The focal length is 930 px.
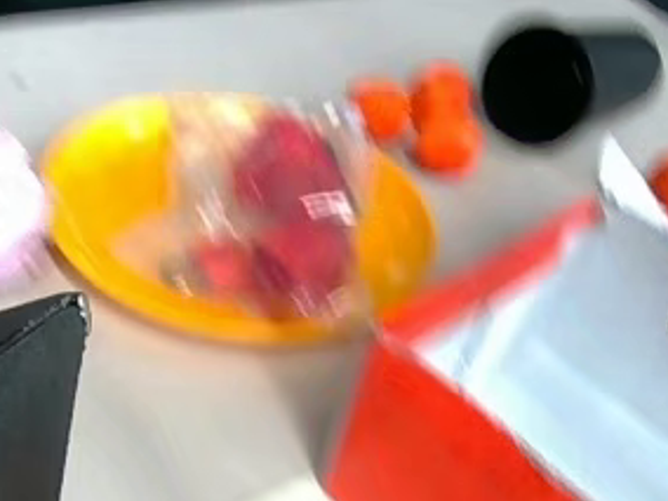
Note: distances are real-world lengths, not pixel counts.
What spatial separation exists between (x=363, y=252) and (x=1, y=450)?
0.40 meters

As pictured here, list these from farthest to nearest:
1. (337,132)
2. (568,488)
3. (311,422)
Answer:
(337,132) > (311,422) > (568,488)

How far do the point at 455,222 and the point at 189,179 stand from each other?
0.501 ft

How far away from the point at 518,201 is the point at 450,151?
50mm

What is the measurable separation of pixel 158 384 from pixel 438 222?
0.20 meters

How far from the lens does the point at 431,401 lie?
29.4cm

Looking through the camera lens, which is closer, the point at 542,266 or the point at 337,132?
the point at 542,266

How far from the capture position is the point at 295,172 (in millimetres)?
443

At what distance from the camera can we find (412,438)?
0.998 feet

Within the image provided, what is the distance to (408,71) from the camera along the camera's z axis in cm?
65.2

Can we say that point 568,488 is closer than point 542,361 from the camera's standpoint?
Yes

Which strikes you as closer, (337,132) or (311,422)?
(311,422)

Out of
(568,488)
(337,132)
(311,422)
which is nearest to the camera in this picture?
(568,488)

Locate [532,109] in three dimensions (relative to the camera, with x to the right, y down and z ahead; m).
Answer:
(0.129, -0.092, 0.614)

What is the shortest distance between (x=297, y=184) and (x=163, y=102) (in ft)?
0.36

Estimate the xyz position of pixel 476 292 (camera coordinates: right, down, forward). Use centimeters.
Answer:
(5.4, 1.7, 35.9)

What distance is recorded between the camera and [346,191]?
0.45 meters

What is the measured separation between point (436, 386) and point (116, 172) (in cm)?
24.0

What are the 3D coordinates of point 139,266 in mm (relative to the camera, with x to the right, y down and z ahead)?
(-89, 8, 423)

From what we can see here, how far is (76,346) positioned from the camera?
3.97 inches

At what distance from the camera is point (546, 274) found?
395 mm

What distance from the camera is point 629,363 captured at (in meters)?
0.39

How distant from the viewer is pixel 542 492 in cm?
27.2
